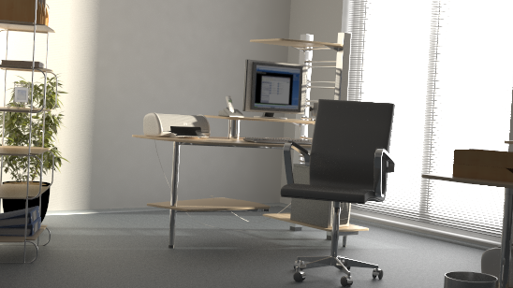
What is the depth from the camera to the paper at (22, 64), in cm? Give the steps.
Edges: (1, 63), (44, 66)
Actual size across the line of sight ≈ 26.4 cm
Size in pixels = sqrt((44 - 1)^2 + (66 - 63)^2) = 43 px
Focal length ≈ 830 px
Distance = focal length * actual size / size in pixels = 830 * 26.4 / 43 = 509.6 cm
